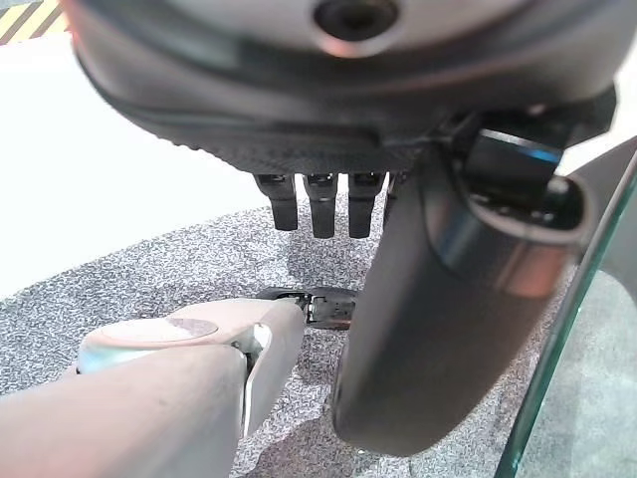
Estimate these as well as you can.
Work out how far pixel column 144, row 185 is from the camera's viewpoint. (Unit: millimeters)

464 millimeters.

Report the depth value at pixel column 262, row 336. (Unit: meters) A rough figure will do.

0.19 meters.

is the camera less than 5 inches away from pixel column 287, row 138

Yes.

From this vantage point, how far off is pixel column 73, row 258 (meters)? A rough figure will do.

0.44 meters.

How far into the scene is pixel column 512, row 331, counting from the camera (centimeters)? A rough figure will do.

6 centimeters.

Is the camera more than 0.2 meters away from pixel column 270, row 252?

Yes.

